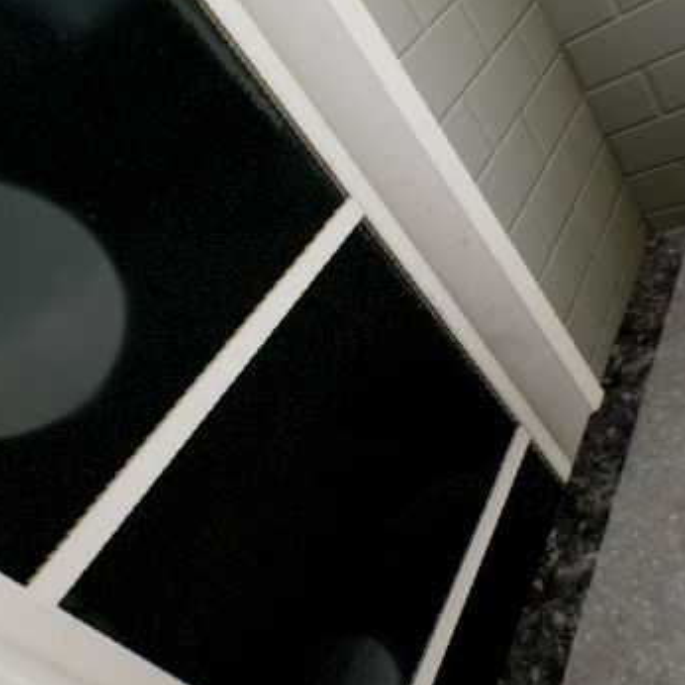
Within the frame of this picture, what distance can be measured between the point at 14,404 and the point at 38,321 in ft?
0.44

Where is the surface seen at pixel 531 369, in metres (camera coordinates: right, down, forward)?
(0.55, 0.08, 1.75)

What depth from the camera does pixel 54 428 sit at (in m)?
1.06

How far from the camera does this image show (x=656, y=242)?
7.11 ft

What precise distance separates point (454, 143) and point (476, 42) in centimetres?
33

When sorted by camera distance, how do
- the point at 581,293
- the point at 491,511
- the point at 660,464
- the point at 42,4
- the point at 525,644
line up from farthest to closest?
the point at 581,293
the point at 491,511
the point at 660,464
the point at 525,644
the point at 42,4

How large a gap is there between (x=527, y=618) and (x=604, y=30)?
1.68 m

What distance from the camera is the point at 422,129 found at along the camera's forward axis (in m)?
1.41

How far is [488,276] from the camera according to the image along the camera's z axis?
158 centimetres

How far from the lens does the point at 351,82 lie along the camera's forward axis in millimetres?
1384

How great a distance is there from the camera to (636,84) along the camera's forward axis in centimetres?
189

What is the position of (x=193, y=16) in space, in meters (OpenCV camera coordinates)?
(-0.28, -0.64, 1.33)

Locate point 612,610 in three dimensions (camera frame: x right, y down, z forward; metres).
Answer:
(0.60, 0.59, 1.30)

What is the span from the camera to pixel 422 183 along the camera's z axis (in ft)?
4.85

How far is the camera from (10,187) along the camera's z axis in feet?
3.53

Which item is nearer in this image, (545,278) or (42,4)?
(42,4)

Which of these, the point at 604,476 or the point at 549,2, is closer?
the point at 604,476

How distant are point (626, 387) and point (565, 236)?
48 cm

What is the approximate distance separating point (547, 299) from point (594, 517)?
60cm

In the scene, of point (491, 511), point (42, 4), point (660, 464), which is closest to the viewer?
point (42, 4)

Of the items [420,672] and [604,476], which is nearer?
[420,672]

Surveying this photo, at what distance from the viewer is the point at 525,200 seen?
1691mm

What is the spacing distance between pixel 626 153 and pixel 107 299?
5.71ft
